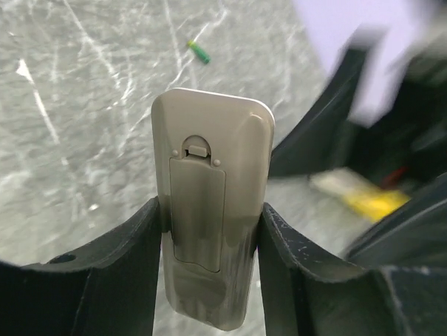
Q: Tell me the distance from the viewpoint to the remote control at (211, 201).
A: About 11.9cm from the camera.
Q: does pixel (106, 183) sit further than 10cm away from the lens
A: Yes
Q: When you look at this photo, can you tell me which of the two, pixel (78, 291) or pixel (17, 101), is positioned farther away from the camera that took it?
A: Pixel (17, 101), by depth.
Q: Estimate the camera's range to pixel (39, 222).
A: Roughly 27.5cm.
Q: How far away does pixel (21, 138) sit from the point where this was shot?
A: The depth is 28.7cm.
